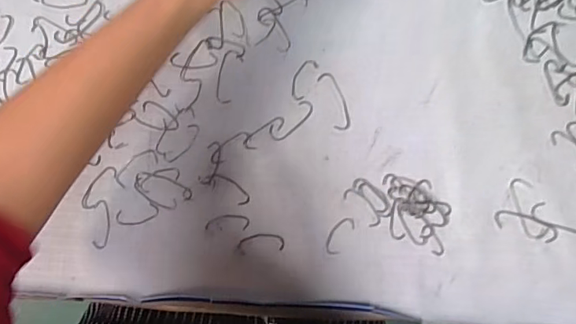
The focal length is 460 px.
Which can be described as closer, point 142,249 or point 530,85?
point 142,249

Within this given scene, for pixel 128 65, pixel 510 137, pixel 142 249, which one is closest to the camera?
pixel 128 65

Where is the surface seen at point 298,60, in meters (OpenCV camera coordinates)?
(0.007, -0.086, 0.398)

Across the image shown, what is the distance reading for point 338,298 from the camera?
378mm

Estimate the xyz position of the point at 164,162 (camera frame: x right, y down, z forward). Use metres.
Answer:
(-0.105, 0.000, 0.378)

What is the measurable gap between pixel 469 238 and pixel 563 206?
0.259 feet

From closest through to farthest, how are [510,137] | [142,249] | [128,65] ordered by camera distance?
1. [128,65]
2. [142,249]
3. [510,137]

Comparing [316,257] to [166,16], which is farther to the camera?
[316,257]

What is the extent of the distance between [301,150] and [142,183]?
0.136 meters

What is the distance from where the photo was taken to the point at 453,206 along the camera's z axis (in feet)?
1.301

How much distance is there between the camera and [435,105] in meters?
0.404

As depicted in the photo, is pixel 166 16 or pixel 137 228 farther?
pixel 137 228

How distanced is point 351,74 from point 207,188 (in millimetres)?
154

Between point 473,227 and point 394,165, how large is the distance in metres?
0.079

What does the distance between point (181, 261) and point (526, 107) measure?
0.308 metres

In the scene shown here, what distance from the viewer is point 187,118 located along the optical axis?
0.384 metres

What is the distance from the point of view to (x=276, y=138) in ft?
1.278

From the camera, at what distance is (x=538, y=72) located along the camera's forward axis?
0.415 m

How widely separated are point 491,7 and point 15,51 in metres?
0.412

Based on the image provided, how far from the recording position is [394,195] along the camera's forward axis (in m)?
0.393

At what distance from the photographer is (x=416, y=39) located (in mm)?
410

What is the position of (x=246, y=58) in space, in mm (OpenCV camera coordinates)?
(-38, -88, 395)

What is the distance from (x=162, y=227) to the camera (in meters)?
0.371
